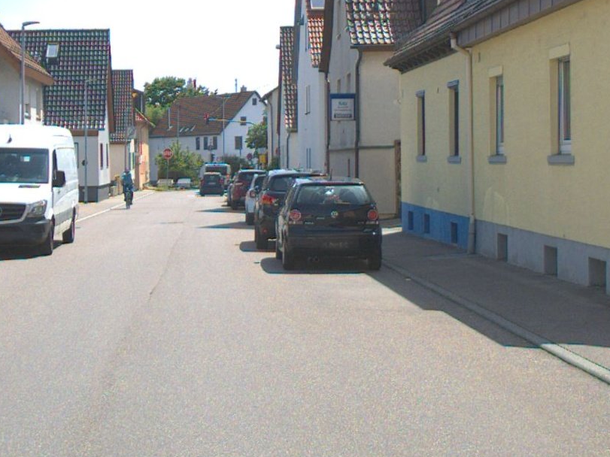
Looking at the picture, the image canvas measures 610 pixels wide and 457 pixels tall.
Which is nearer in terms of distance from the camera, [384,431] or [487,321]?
[384,431]

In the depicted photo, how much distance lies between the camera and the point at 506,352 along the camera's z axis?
423 inches

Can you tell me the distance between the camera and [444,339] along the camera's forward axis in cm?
1149

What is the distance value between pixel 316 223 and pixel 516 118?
3.49 m

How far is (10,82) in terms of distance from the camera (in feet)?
156

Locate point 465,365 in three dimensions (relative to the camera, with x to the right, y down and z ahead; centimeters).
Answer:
(128, 104, 985)

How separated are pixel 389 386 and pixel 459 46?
13416mm

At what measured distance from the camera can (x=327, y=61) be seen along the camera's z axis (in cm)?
4528

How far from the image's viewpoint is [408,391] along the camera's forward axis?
878 cm

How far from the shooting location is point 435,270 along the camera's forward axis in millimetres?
18492

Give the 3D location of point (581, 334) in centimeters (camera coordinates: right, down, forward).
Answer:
(255, 93, 1154)

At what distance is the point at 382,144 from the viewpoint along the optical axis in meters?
36.7

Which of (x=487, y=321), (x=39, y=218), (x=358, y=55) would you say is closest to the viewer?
(x=487, y=321)

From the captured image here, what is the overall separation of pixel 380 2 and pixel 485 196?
58.2 ft

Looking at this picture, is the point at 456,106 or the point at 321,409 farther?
the point at 456,106

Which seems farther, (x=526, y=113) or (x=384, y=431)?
(x=526, y=113)

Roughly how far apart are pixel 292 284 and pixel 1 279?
15.9ft

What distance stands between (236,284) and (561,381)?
823cm

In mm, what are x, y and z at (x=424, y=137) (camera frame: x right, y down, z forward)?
(2628, -1928, 27028)

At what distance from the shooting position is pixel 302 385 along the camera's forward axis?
894cm

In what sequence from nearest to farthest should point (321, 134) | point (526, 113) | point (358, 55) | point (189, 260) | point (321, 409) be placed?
point (321, 409) < point (526, 113) < point (189, 260) < point (358, 55) < point (321, 134)

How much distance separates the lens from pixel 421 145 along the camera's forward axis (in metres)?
27.2

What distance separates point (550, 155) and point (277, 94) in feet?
189
